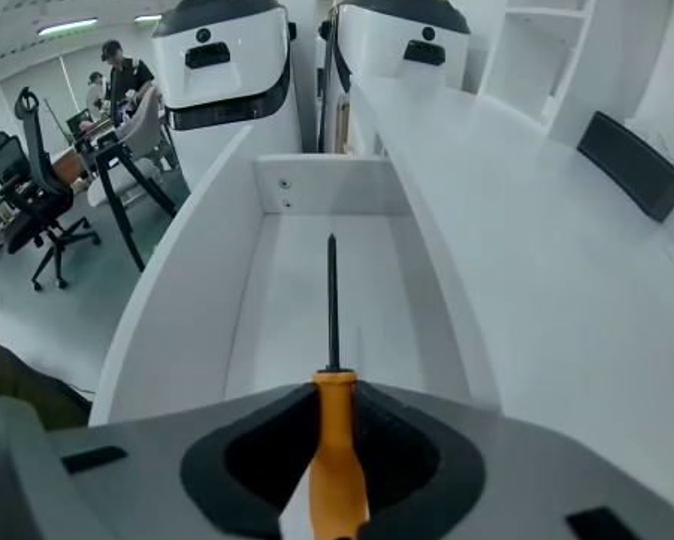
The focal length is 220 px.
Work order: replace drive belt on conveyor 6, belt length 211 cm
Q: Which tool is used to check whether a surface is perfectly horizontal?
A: A spirit level
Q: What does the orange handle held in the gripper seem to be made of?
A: Plastic
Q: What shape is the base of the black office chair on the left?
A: Star-shaped, with spreading legs
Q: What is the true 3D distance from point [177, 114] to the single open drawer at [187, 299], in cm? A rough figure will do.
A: about 102 centimetres
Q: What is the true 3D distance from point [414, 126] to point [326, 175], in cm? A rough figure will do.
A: about 11 centimetres
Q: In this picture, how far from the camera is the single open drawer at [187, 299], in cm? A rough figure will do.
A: about 13 centimetres
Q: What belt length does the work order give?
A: 211 cm
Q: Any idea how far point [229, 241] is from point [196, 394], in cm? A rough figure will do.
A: about 13 centimetres
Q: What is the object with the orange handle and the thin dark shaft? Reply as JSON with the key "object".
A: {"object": "screwdriver"}
